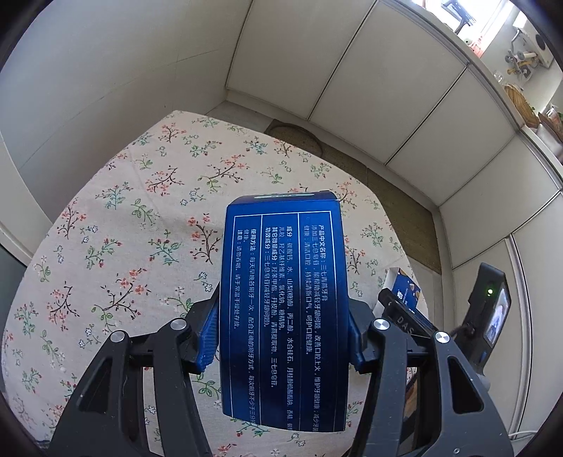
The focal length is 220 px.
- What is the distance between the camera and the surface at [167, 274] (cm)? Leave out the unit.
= 20.8
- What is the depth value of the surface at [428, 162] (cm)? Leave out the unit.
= 77.4
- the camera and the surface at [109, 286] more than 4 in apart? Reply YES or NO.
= YES
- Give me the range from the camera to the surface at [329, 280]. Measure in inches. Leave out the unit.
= 3.4
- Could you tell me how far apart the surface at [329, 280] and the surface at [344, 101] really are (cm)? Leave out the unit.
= 83.9
